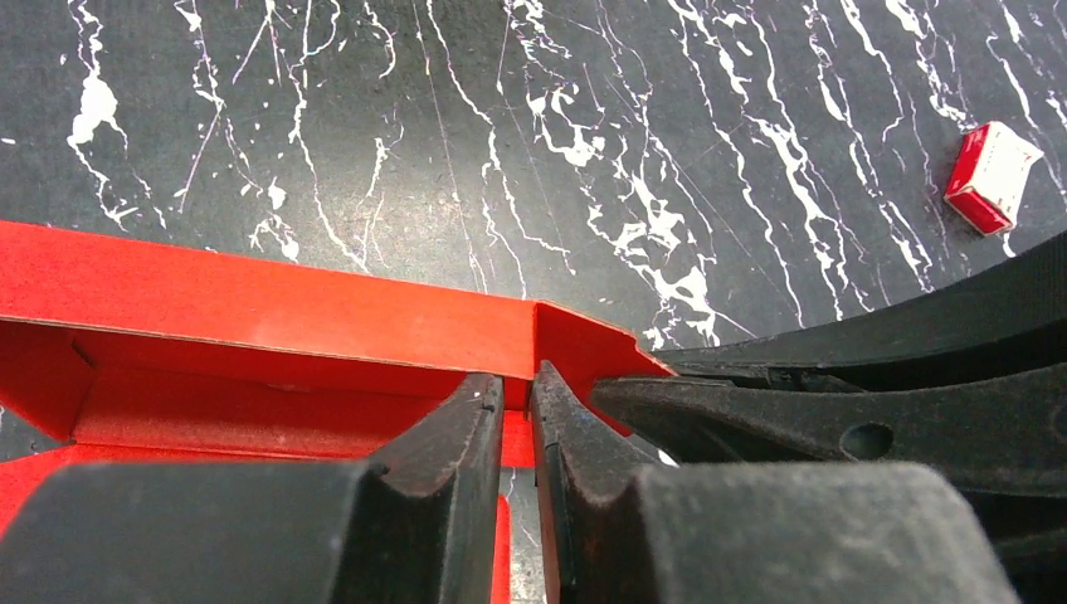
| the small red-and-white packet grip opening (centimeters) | 4.2 |
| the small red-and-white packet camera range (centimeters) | 33.8 |
